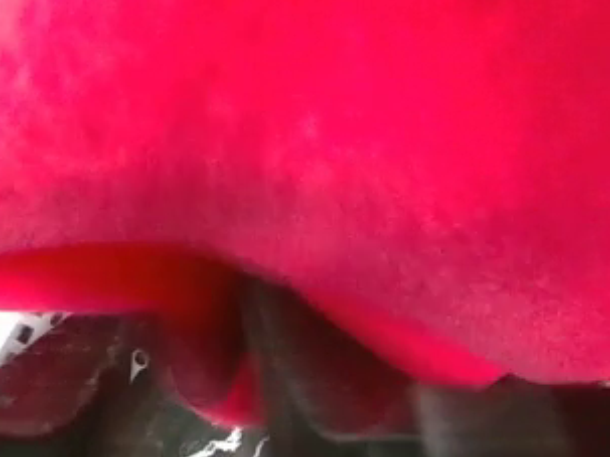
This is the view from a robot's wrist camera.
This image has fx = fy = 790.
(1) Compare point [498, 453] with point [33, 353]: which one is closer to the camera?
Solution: point [498, 453]
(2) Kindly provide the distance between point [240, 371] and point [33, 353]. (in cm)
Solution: 4.6 centimetres
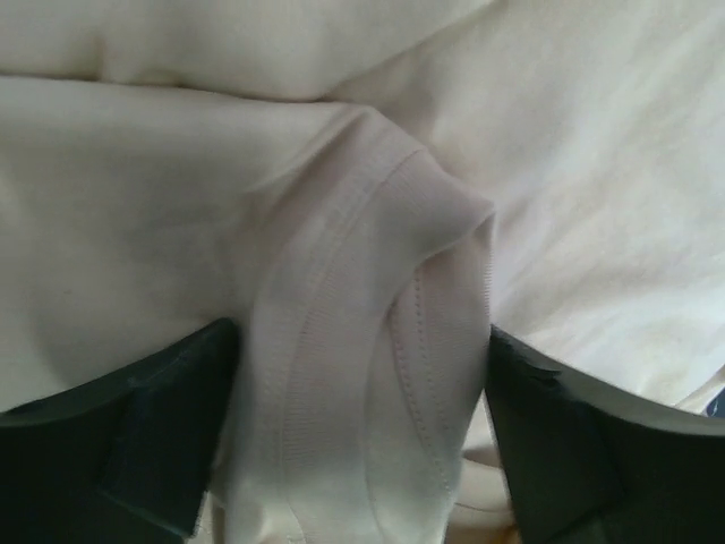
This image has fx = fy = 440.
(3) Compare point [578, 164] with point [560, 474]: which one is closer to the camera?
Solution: point [560, 474]
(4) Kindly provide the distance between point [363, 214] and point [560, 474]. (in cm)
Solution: 7.2 centimetres
